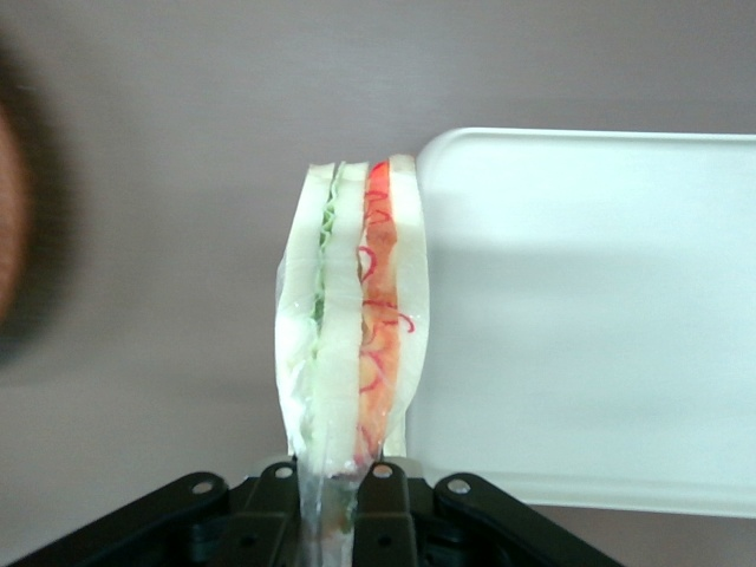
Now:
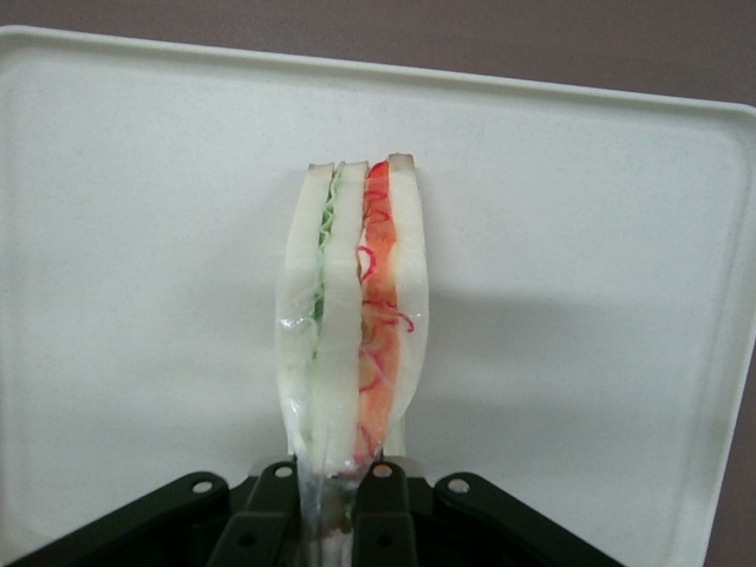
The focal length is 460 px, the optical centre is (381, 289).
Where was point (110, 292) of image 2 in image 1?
[498, 300]
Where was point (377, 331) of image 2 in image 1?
moved
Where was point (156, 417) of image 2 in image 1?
[520, 385]
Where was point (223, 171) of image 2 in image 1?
[588, 213]
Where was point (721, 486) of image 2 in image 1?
out of view
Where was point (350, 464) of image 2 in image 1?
moved
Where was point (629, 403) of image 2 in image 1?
out of view
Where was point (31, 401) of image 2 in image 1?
[435, 375]
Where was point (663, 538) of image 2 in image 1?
out of view
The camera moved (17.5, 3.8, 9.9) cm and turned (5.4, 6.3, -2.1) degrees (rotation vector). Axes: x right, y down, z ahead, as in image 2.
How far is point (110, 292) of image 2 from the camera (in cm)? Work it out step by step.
In image 1: (498, 300)
Lens distortion: small
Corrected for the turn = (498, 300) rotated by (-5.4, -6.3, 2.1) degrees = (445, 346)
Disparity in x = 445 - 110 = 335 px
Pixels from centre = 445 - 381 = 64 px
Depth = (focal length · move right - pixels from centre · move ahead) / disparity = (460 · 17.5 - 64 · 9.9) / 335 = (8050 - 633.6) / 335 = 7416.4 / 335 = 22.1 cm
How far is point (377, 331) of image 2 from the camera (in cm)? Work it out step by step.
In image 1: it moved, so can't triangulate
Depth by eye ≈ 13.5 cm
